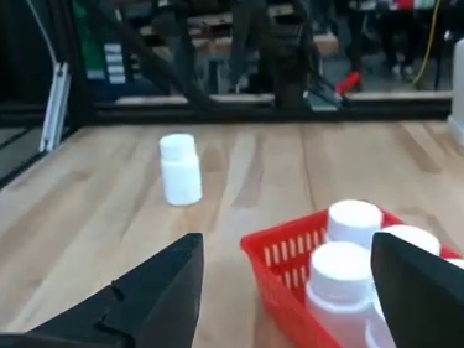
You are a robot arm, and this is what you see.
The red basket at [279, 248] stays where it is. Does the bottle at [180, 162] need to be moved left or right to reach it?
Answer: right
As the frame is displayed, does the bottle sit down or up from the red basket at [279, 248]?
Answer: up
